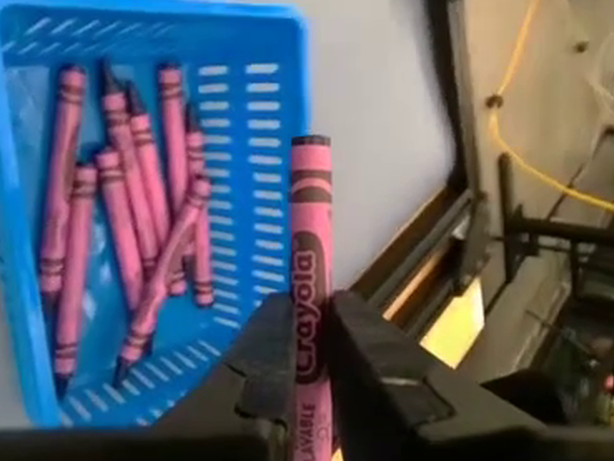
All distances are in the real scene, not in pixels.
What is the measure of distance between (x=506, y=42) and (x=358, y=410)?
2.673 meters

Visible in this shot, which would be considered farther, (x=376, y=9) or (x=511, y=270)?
(x=511, y=270)

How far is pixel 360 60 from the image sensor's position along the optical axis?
31.2cm

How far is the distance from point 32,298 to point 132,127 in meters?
0.088

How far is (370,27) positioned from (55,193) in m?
0.207

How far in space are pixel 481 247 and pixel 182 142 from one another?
0.296 metres

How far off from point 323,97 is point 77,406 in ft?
0.635

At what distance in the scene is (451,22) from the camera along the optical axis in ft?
1.169

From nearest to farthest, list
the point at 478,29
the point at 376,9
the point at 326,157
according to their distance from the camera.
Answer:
the point at 326,157, the point at 376,9, the point at 478,29

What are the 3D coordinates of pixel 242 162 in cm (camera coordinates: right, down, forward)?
(-2.7, -2.8, 22.2)

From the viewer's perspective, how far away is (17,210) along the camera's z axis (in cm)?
12.8

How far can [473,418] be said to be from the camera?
6.3 centimetres

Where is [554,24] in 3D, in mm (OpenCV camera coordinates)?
(1249, -1046, 2857)

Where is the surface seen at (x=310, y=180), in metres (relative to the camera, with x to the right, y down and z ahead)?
(0.000, -0.010, 0.107)

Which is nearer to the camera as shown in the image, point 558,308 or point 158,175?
point 158,175

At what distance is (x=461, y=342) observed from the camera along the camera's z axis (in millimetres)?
511

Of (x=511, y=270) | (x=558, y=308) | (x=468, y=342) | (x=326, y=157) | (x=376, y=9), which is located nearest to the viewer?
(x=326, y=157)

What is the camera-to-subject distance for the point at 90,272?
204mm

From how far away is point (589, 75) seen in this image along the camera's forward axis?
340.6 centimetres

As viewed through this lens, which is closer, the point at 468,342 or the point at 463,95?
the point at 463,95

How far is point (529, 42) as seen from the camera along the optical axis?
8.730 ft

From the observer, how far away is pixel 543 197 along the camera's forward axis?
3.161m

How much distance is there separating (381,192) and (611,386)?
1.518 meters
